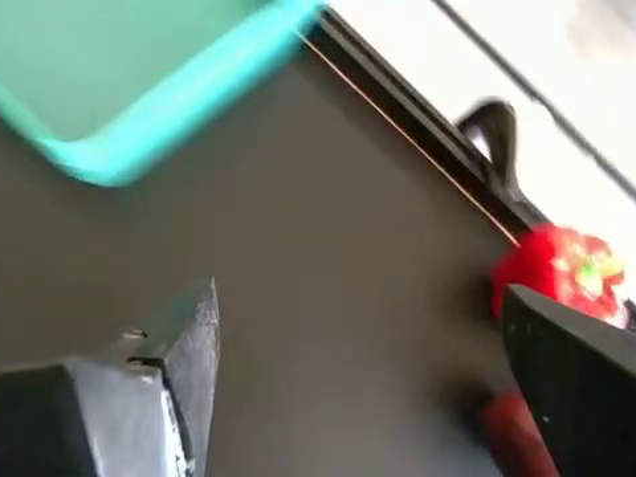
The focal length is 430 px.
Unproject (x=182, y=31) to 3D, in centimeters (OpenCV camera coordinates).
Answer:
(-9.1, -14.0, 29.5)

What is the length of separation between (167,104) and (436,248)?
204mm

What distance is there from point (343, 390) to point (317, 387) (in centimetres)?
1.8

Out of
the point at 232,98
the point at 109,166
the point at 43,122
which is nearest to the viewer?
the point at 109,166

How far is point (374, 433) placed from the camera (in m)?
0.27

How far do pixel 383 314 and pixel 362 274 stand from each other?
0.03m

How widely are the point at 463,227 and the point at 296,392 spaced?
17.5 centimetres

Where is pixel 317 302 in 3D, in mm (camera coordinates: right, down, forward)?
(0, 41, 279)

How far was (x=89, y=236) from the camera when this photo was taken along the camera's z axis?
0.817 ft

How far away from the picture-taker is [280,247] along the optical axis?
0.28 meters

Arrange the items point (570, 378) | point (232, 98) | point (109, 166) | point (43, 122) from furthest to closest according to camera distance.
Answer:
point (232, 98)
point (43, 122)
point (109, 166)
point (570, 378)

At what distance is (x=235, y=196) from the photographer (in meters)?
0.28

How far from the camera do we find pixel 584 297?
0.25 meters

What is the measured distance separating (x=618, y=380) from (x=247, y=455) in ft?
0.74

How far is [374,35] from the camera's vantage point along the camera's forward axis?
1.124 feet

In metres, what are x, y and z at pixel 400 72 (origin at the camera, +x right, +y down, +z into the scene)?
(0.065, -0.130, 0.333)

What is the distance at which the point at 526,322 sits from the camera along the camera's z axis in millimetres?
88

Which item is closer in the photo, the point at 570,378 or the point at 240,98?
the point at 570,378

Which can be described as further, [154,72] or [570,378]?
[154,72]

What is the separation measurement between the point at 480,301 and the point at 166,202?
229mm

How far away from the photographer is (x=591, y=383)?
0.07 meters

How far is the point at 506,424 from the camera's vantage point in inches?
9.32

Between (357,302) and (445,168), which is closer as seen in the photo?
(357,302)
